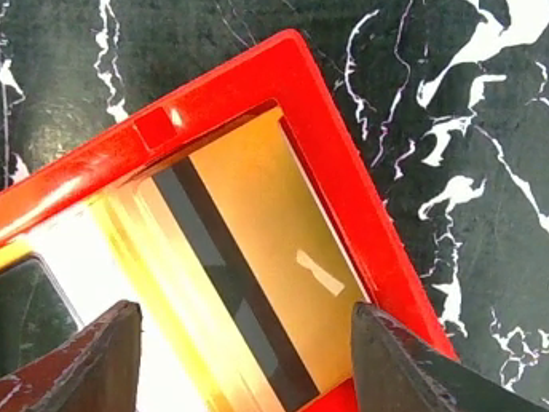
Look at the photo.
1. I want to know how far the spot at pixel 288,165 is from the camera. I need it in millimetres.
177
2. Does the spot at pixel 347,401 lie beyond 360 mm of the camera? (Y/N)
N
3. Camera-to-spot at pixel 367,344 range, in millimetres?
128
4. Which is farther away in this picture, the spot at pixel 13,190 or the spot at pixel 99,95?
spot at pixel 99,95
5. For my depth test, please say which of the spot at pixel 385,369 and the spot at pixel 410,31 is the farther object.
spot at pixel 410,31
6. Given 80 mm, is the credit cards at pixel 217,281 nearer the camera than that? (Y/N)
N
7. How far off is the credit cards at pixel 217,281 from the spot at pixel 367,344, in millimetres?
66
